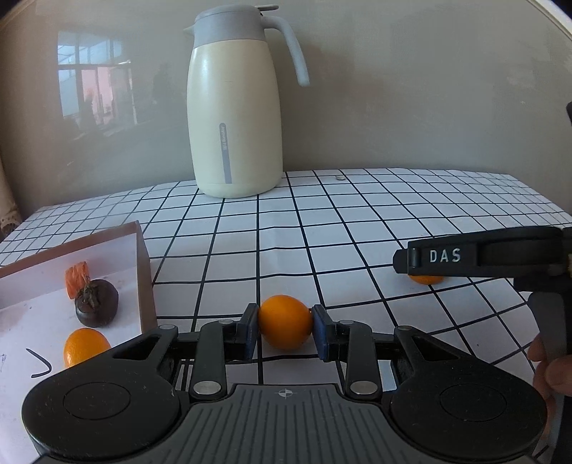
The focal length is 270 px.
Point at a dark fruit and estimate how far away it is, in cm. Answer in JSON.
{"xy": [97, 303], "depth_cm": 16.0}
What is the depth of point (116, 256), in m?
0.21
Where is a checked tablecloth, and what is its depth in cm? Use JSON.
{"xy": [358, 221], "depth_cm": 29.3}
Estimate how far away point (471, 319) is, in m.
0.16
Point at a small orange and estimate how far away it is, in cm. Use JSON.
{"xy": [86, 345], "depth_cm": 11.8}
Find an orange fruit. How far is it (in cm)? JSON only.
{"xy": [285, 321], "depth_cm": 13.0}
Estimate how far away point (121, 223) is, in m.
0.32
